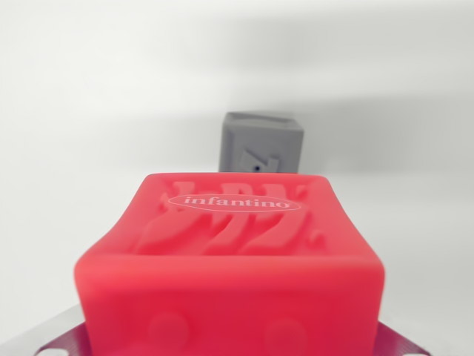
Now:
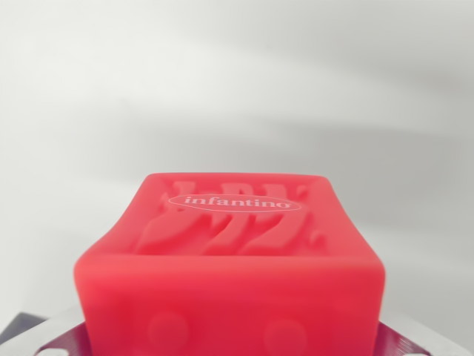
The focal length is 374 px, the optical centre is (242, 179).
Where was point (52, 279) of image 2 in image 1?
[250, 69]
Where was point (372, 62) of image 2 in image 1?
out of view
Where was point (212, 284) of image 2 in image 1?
moved
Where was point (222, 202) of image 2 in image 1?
moved
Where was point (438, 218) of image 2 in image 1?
out of view
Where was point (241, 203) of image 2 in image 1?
moved
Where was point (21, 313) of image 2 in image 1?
[229, 110]
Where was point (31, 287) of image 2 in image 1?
[235, 82]
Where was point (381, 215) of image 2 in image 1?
out of view
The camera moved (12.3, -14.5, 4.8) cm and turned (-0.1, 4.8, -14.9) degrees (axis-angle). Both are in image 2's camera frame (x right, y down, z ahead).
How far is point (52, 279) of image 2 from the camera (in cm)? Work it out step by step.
In image 1: (250, 69)
Lens distortion: small
Corrected for the turn = (250, 69) rotated by (0.1, -4.8, 14.9) degrees = (247, 70)
Disparity in y = 70 − 279 = -209 px
Pixels from centre = 70 − 179 = -109 px
Depth = (focal length × move down − pixels from centre × move ahead) / disparity = (374 × (-14.5) − (-109) × 4.8) / (-209) = (-5423 − (-523.2)) / (-209) = -4899.8 / (-209) = 23.4 cm
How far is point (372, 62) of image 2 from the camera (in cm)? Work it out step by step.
In image 1: out of view, so can't triangulate
Depth by eye ≈ 19.9 cm
